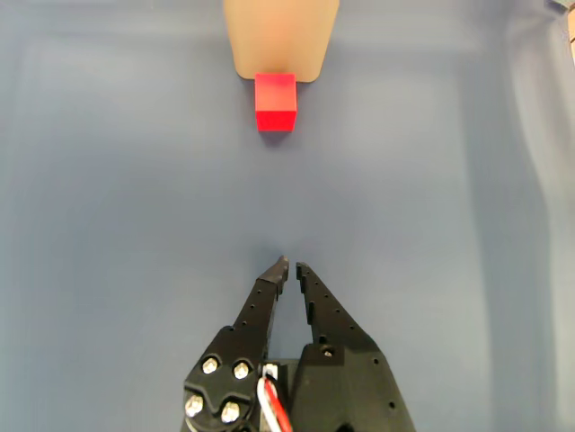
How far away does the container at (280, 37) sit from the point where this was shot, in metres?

0.156m.

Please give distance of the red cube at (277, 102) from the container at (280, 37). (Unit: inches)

1.7in.

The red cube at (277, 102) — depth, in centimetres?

16.2cm.

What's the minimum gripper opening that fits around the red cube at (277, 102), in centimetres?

3.0cm.

